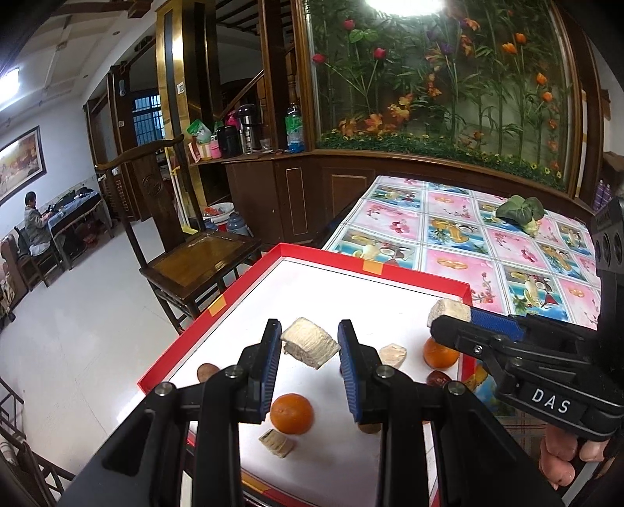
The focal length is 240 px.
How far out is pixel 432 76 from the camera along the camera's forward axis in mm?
904

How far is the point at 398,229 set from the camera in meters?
0.438

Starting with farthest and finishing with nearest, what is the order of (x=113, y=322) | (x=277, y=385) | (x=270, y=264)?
(x=113, y=322) > (x=270, y=264) > (x=277, y=385)

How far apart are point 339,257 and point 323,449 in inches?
8.93

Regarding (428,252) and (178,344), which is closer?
(178,344)

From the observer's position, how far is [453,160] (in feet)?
3.712

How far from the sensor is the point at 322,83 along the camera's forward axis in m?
1.211

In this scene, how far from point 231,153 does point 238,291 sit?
1531 millimetres

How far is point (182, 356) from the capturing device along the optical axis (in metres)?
0.209

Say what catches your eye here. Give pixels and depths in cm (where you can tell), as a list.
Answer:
- green leafy vegetable (519,209)
- fruit-print cloth (507,254): 34.6 cm
- wooden chair (195,257): 93.1 cm
- red tray (374,267): 29.2 cm

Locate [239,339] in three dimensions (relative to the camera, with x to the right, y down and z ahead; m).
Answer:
(-0.074, 0.080, 0.236)

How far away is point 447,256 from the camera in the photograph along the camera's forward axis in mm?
358

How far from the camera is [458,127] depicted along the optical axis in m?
1.036

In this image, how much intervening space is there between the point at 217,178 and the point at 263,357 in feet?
7.233

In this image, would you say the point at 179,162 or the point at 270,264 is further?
the point at 179,162

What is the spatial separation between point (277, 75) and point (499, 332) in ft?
5.850

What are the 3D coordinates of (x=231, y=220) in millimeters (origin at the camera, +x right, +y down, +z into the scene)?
(-559, -313, 1644)

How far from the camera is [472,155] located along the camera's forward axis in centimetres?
106.7
